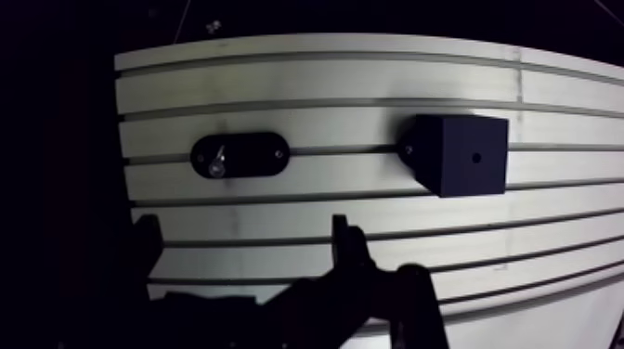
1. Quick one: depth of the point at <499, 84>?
Its depth is about 14.2 in.
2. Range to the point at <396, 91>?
It's about 14.2 in away.
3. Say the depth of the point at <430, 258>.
Around 16.0 in.
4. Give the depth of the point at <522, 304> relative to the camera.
Somewhere near 16.9 in.
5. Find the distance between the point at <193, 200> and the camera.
Looks like 15.2 in.
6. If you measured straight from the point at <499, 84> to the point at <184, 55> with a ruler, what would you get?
About 14.0 in, straight-line.
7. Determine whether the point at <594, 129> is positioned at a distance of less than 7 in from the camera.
Nope.
